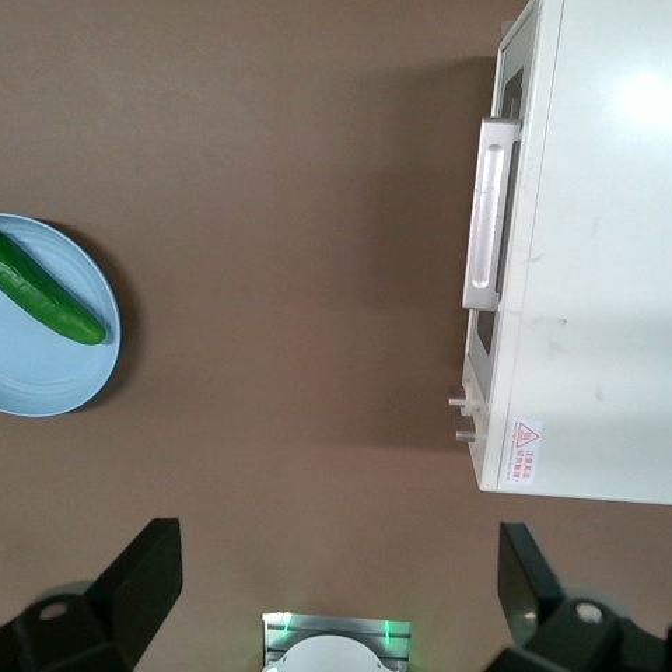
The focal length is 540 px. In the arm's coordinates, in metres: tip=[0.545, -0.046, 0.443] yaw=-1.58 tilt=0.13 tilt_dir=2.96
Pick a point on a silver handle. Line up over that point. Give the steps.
Silver handle: at (497, 132)
Where the gripper would land: (385, 282)
Offset right in the picture ≈ 0.083 m
Offset up in the picture ≈ 0.132 m
Picture right, in the arm's axes = (cos(yaw), sin(yaw)) = (cos(-1.58), sin(-1.58)) = (-0.009, -1.000)
Picture up, in the arm's axes = (-sin(yaw), cos(yaw)) = (1.000, -0.009)
Move = offset right * picture right + offset up * picture up = 0.083 * (-0.009, -1.000) + 0.132 * (1.000, -0.009) = (0.131, -0.084) m
New position = tip + move = (0.545, -0.046) + (0.131, -0.084) = (0.676, -0.130) m
Length of the move = sqrt(0.131^2 + (-0.084)^2) = 0.156 m
Lined up already (within 0.02 m)? 0.156 >= 0.02, so no
